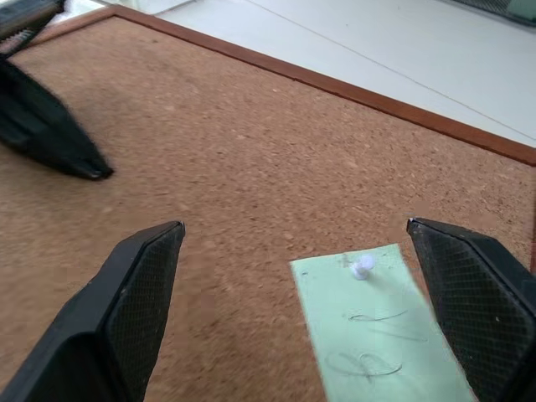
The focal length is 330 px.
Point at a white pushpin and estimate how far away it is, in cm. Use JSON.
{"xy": [362, 267], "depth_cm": 14.0}
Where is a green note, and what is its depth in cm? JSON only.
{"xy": [374, 358], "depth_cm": 12.1}
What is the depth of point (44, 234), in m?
0.146
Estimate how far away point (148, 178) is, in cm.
17.1
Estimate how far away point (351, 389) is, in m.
0.113
